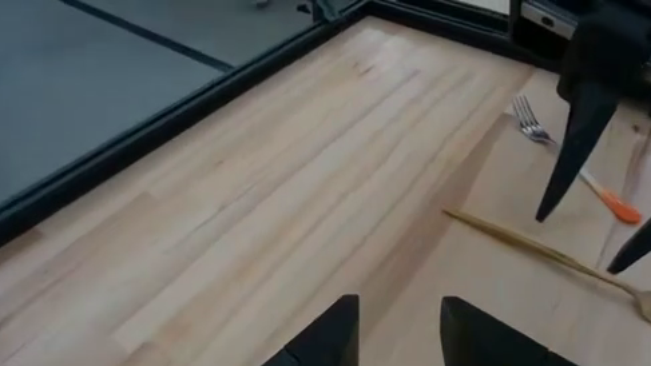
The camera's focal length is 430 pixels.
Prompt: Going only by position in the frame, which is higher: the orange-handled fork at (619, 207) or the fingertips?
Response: The orange-handled fork at (619, 207).

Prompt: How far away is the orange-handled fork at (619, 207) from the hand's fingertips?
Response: About 34.1 centimetres.

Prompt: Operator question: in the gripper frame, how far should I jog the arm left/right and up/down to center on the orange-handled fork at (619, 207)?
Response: 20.9 centimetres to the right, 4.2 centimetres down.

